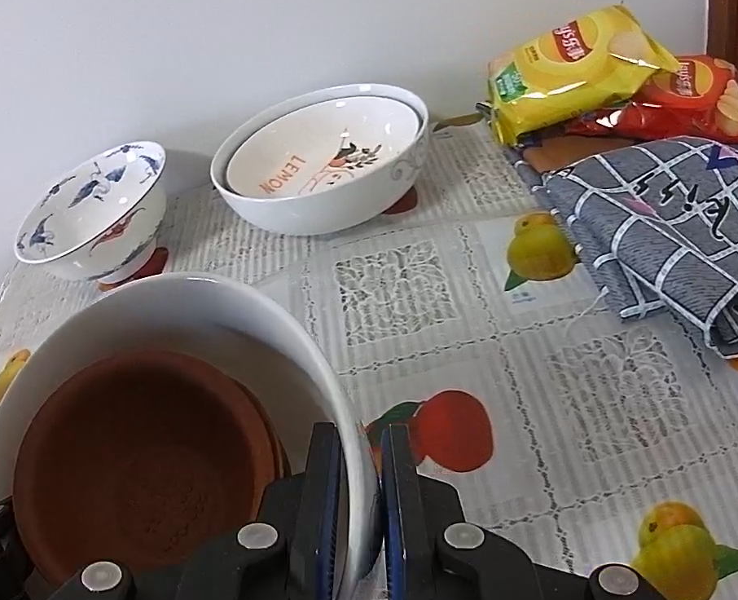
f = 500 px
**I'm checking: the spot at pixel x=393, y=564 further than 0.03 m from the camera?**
Yes

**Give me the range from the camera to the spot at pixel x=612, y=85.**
I'd estimate 36.7 cm.

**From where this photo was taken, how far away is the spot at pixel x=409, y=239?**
Depth: 39.6 cm.

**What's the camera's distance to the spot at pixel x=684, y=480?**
That's 22.5 cm.

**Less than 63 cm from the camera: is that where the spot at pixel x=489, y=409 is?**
Yes

